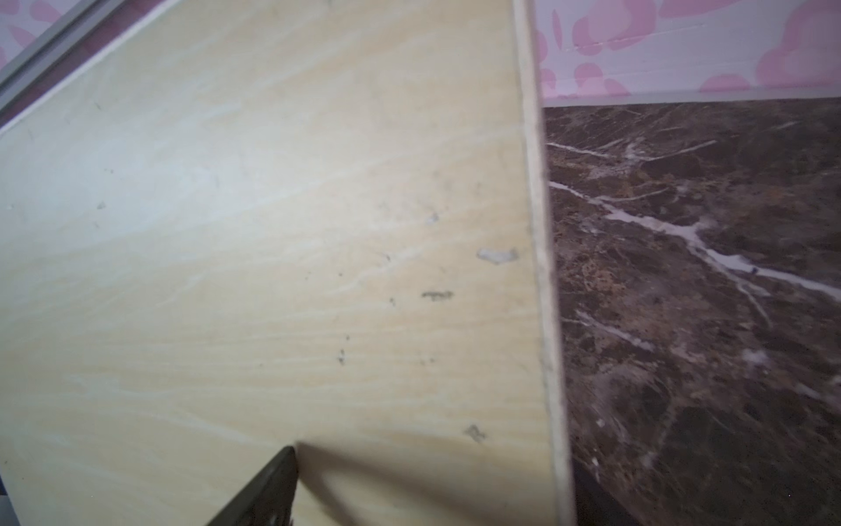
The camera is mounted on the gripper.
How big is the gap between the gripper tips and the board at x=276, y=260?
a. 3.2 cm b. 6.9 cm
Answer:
b.
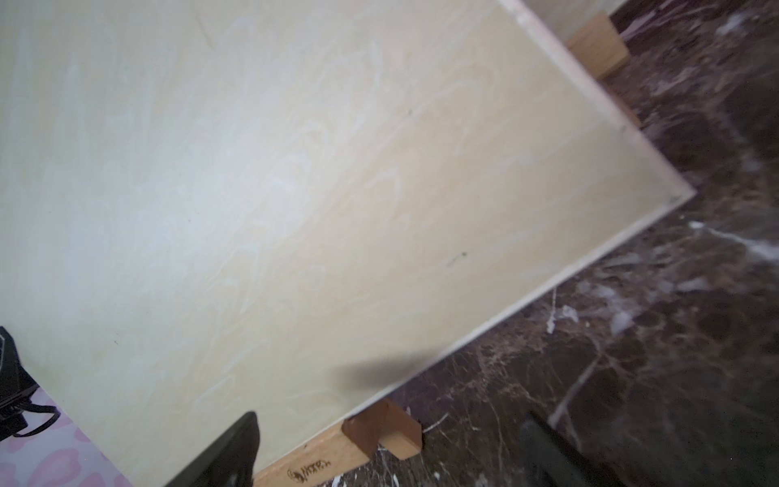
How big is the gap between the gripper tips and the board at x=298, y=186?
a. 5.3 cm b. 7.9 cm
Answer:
b.
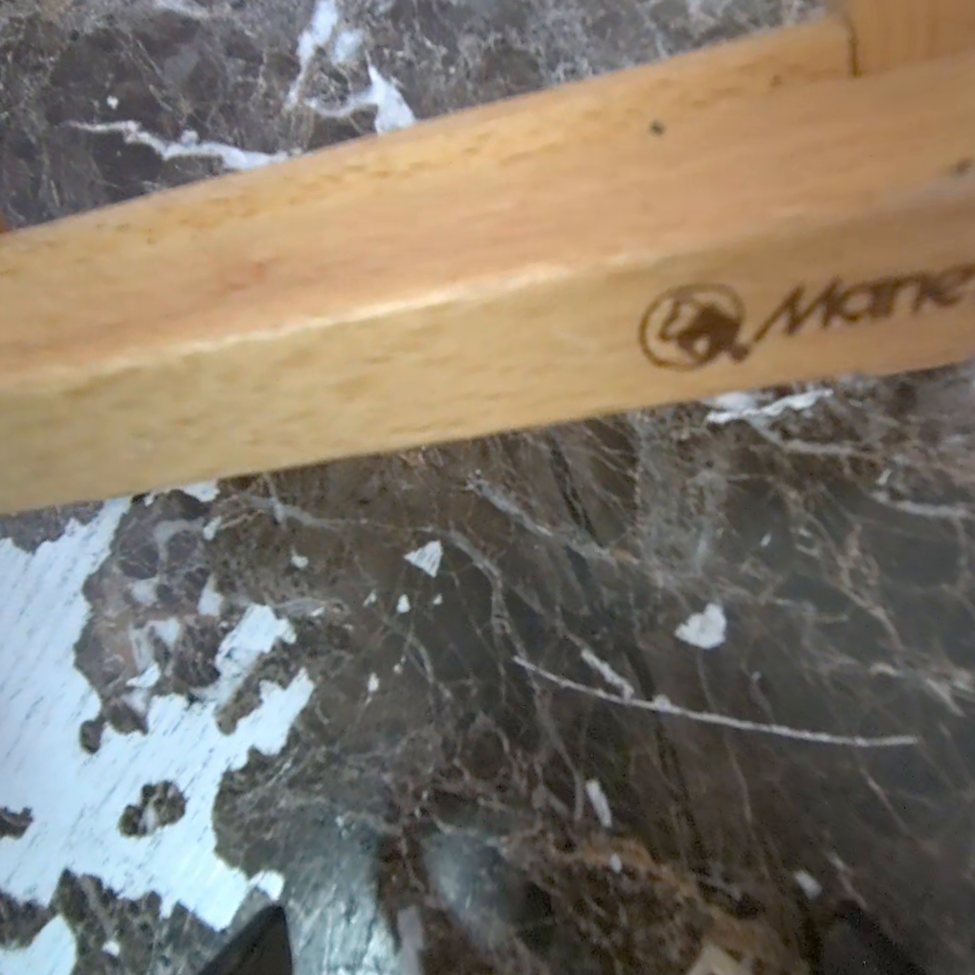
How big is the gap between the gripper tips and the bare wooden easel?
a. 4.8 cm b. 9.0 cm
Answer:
b.
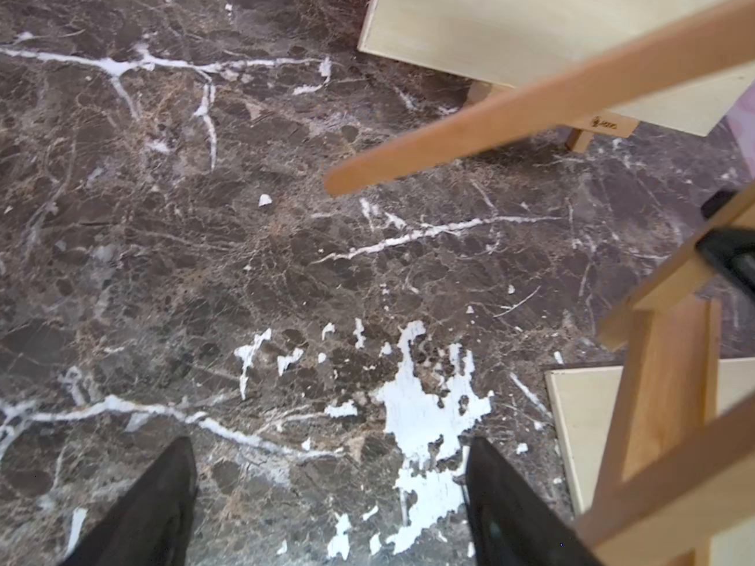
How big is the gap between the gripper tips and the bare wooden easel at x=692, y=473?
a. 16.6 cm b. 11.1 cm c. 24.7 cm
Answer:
b.
